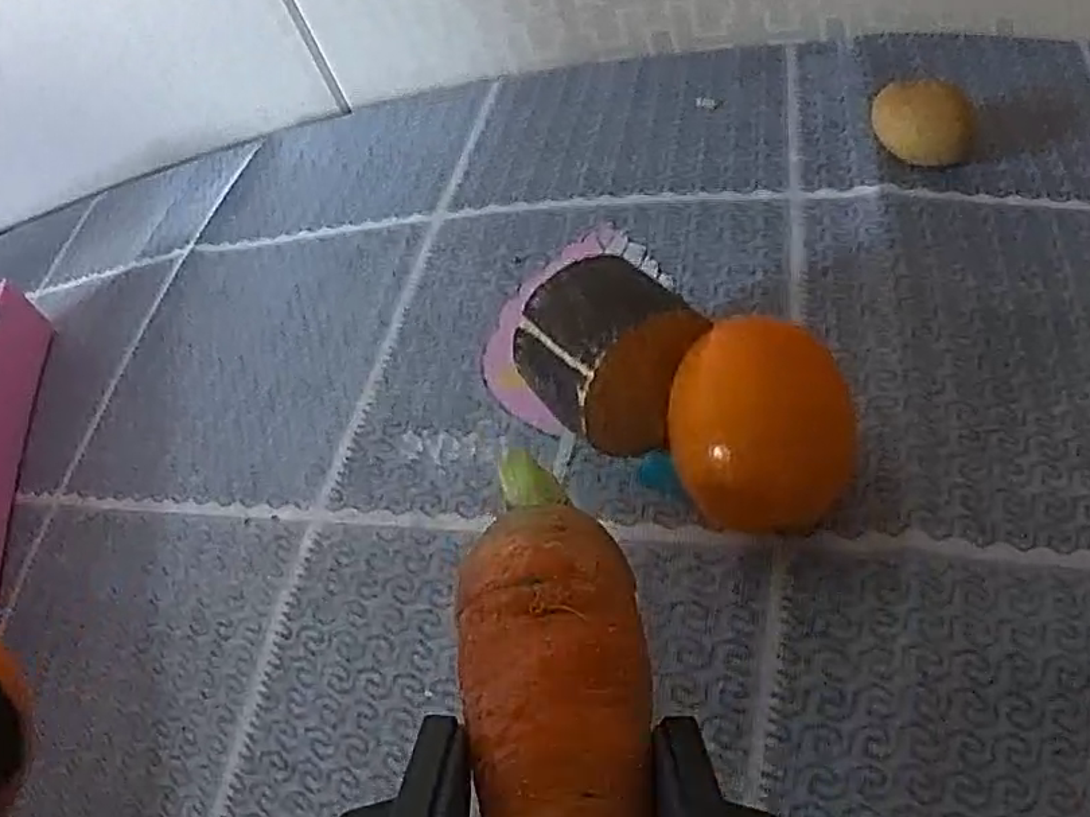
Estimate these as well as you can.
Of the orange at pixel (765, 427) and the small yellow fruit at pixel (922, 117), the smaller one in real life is the small yellow fruit.
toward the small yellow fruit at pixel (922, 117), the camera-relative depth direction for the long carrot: farther
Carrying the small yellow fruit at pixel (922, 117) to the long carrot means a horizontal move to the left in the frame.
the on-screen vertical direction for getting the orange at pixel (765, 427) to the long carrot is down
